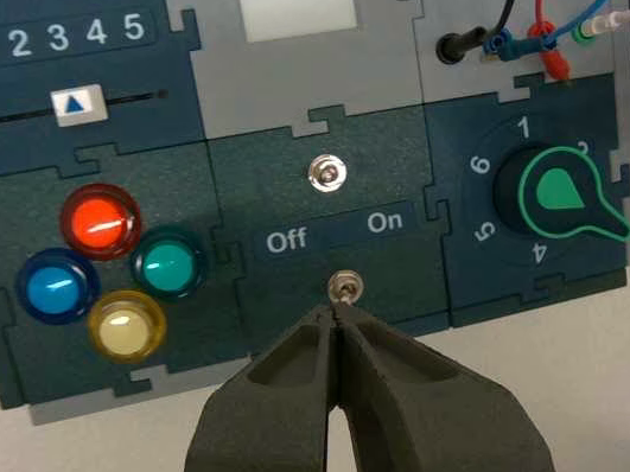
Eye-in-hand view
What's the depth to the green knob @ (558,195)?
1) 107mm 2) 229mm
2
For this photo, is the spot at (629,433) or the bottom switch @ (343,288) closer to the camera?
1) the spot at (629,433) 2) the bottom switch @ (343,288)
2
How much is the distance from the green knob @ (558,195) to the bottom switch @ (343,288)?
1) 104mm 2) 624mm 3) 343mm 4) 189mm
1
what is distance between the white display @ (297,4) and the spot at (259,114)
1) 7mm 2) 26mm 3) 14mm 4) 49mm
4
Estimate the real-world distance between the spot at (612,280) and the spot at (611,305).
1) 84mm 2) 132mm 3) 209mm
2
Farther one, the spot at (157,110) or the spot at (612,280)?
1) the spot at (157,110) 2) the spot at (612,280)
2
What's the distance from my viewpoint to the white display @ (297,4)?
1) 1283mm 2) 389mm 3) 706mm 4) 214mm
4
